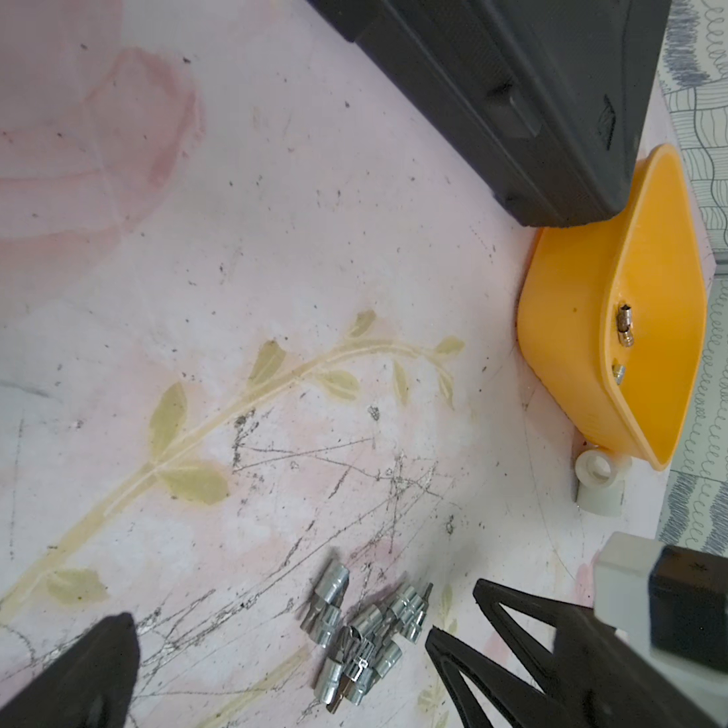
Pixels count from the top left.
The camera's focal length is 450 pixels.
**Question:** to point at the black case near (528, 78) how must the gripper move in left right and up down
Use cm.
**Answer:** right by 7.5 cm, then up by 11.1 cm

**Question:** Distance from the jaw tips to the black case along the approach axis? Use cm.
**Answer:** 15.4 cm

